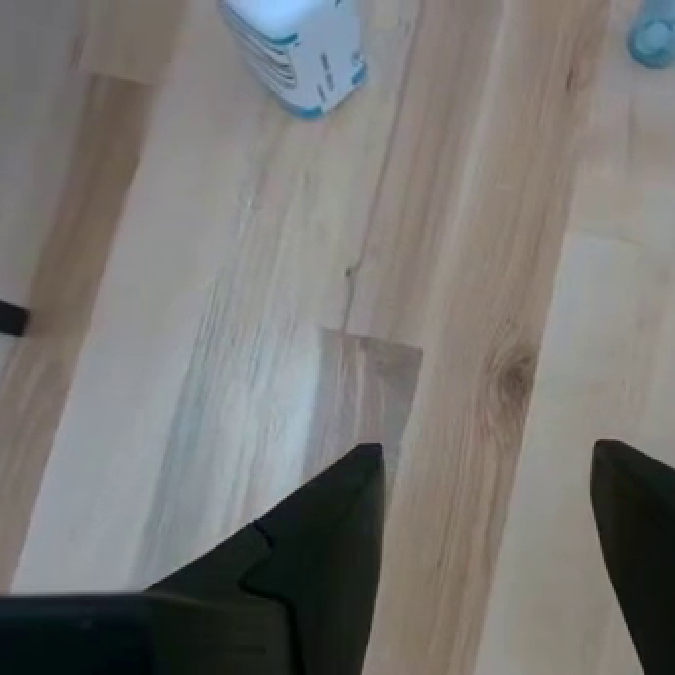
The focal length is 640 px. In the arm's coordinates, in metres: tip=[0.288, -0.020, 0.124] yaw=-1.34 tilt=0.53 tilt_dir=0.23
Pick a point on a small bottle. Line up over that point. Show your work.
Small bottle: at (298, 36)
Going straight down, the gripper lands at: (457, 476)
Error right in the image ≈ -0.054 m
Error up in the image ≈ 0.142 m
Image right, in the arm's axes = (cos(yaw), sin(yaw)) = (cos(-1.34), sin(-1.34)) = (0.229, -0.973)
Image up, in the arm's axes = (-sin(yaw), cos(yaw)) = (0.973, 0.229)
Move = error right * image right + error up * image up = -0.054 * (0.229, -0.973) + 0.142 * (0.973, 0.229) = (0.126, 0.085) m
New position = tip + move = (0.288, -0.020) + (0.126, 0.085) = (0.414, 0.065) m
Distance to move = sqrt(0.126^2 + 0.085^2) = 0.152 m
Already lined up (within 0.02 m)? 0.152 >= 0.02, so no
